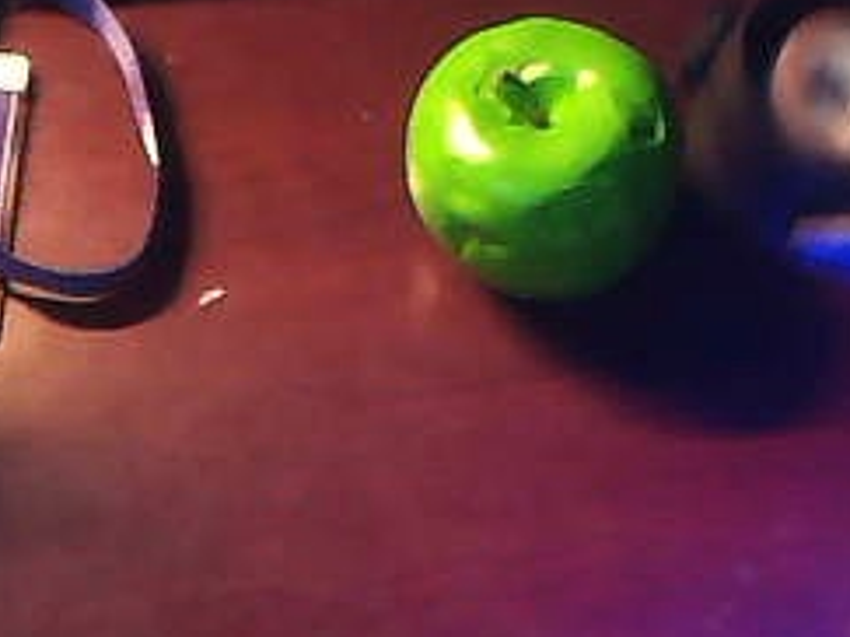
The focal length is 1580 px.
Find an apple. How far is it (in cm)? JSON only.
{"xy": [543, 155], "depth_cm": 43.7}
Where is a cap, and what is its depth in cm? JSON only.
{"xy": [823, 92], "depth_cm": 35.3}
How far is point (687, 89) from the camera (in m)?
0.370
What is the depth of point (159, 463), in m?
0.452
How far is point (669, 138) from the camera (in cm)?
45.2
